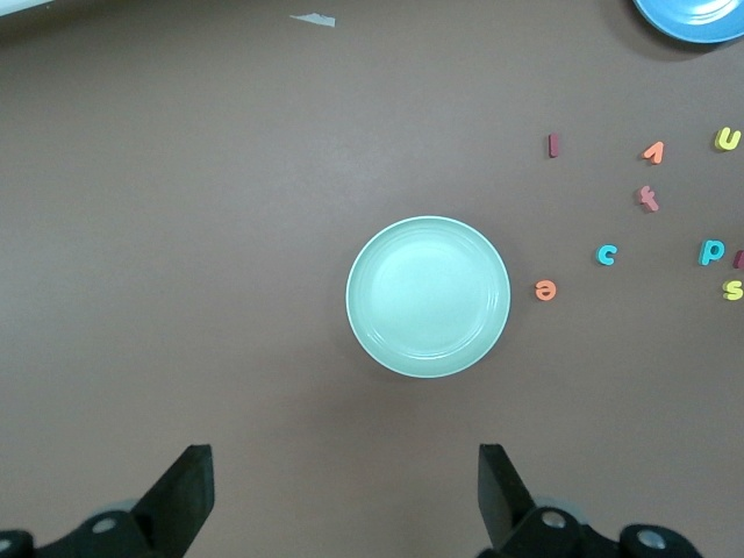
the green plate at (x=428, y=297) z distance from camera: 563 mm
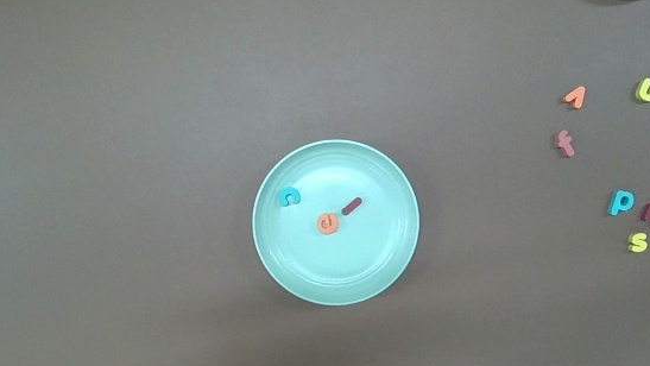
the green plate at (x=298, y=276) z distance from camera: 568 mm
